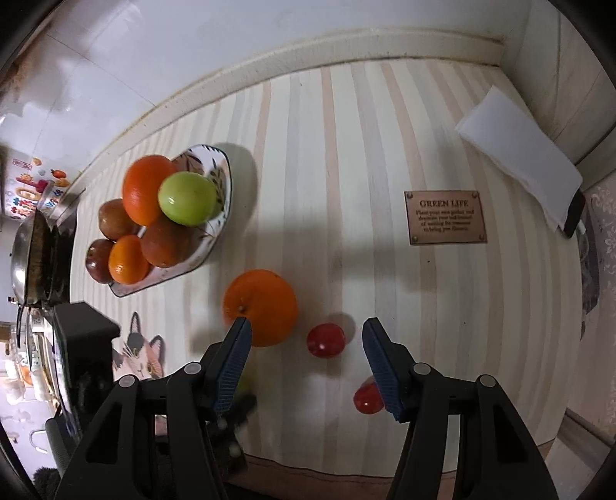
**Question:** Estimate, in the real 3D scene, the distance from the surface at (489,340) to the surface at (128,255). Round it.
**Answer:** 0.38 metres.

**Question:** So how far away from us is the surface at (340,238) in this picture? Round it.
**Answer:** 0.20 metres.

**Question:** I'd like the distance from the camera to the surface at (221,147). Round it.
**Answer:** 0.27 metres.

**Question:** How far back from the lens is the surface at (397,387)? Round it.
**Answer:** 0.06 metres.

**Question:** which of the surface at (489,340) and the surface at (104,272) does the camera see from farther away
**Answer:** The surface at (104,272).

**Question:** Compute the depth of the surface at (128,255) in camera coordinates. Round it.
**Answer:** 0.23 metres.

